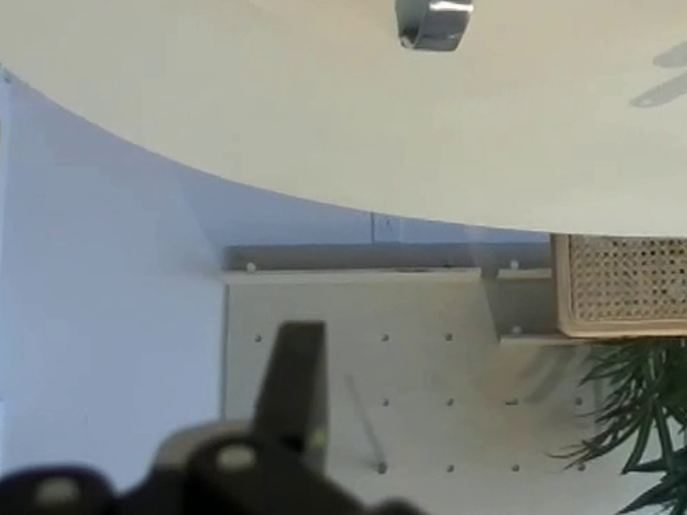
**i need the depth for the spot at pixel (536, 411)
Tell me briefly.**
Close to 8.0 ft.

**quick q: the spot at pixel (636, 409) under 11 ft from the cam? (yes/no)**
Yes

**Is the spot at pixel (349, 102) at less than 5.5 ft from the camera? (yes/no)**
Yes

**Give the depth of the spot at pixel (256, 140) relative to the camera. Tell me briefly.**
Its depth is about 2.7 ft.

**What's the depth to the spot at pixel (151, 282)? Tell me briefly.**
About 8.4 ft from the camera.

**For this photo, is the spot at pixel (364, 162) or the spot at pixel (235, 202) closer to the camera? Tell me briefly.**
The spot at pixel (364, 162).

